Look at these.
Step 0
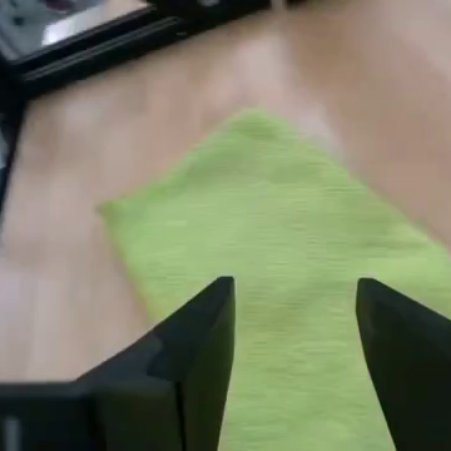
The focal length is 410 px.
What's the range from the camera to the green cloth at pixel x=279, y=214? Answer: It's roughly 27 cm from the lens.
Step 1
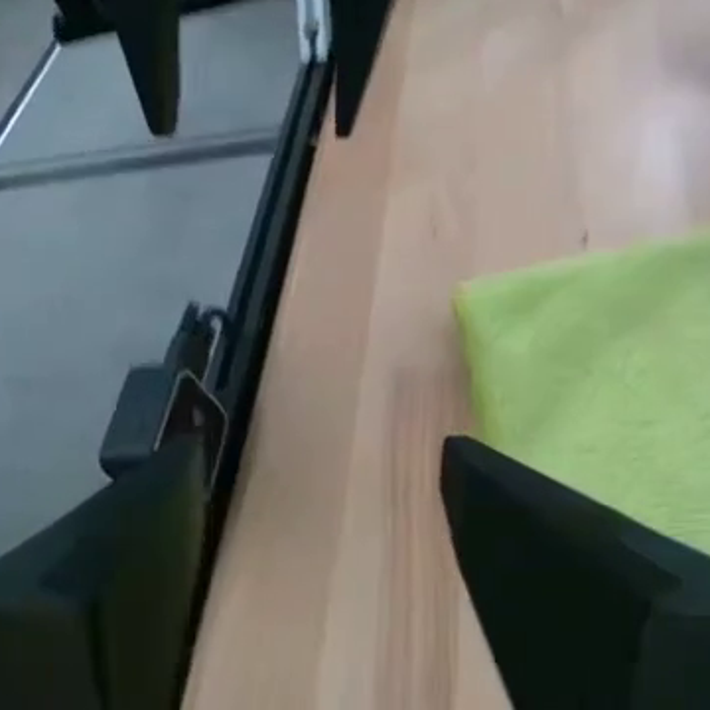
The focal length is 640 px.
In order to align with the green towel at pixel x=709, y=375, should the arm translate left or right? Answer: Pretty sure it's right.
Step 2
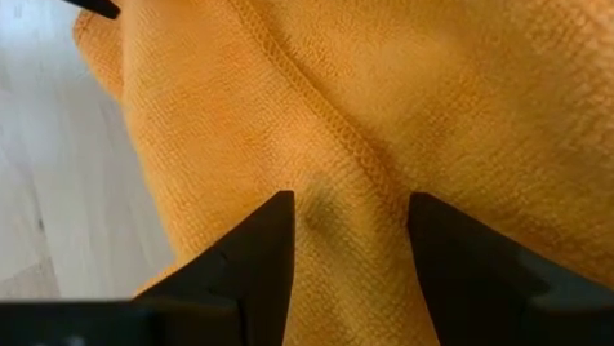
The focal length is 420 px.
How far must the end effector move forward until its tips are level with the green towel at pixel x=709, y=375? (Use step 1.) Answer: About 14 cm along the axis.
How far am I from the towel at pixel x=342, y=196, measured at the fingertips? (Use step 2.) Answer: Around 1 cm to the towel at pixel x=342, y=196.
